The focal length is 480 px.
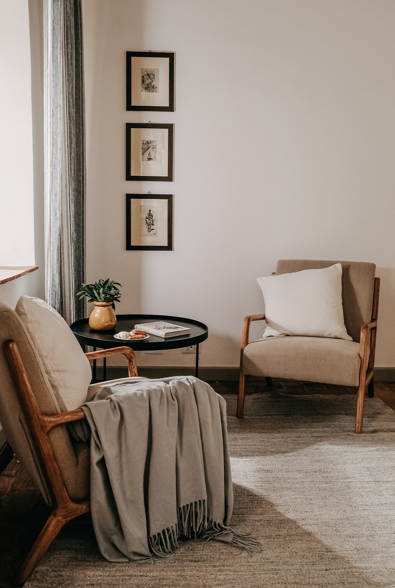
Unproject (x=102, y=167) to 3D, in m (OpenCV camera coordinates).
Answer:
(-0.65, -0.86, 3.26)

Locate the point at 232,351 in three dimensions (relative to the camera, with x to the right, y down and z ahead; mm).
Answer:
(255, 420, 3480)

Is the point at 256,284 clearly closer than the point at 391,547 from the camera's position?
No

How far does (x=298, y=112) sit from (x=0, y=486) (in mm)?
2845

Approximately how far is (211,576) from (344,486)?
824mm

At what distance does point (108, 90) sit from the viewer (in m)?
3.19

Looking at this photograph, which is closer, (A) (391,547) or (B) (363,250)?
(A) (391,547)

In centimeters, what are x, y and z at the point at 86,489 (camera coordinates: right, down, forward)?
(-37, 64, 158)

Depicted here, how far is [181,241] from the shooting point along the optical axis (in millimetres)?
3355

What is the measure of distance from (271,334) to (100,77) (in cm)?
203

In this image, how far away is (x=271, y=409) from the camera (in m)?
2.98

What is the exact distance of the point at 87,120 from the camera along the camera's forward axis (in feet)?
10.5

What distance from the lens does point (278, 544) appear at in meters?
1.67

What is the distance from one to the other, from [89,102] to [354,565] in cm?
298

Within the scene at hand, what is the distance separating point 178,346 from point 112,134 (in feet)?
5.42

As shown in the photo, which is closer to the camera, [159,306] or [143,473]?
[143,473]

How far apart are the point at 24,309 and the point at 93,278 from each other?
1819 mm

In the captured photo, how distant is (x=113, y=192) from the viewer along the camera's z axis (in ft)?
10.8

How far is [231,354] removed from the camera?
11.4 ft

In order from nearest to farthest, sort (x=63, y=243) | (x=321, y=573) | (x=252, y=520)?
(x=321, y=573), (x=252, y=520), (x=63, y=243)

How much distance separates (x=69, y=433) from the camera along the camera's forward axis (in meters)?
1.59

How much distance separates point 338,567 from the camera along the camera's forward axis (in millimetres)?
1560

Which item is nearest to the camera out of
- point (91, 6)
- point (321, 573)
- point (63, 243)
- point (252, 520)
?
point (321, 573)
